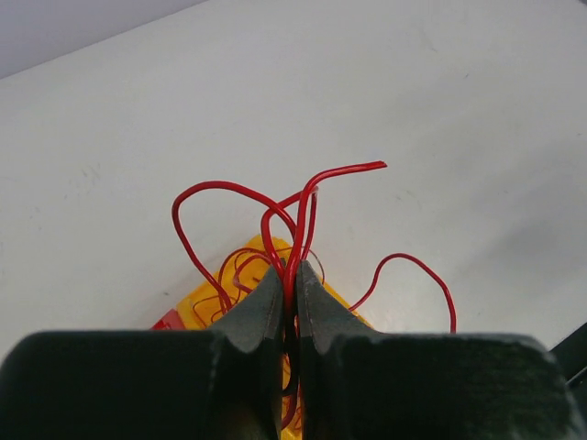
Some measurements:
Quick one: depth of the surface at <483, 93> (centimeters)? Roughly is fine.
52
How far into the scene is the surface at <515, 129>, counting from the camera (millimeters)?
497
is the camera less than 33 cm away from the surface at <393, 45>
nope
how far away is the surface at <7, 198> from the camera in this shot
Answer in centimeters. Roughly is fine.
45
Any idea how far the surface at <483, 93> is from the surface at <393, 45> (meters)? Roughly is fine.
0.16
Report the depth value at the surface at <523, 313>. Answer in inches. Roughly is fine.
16
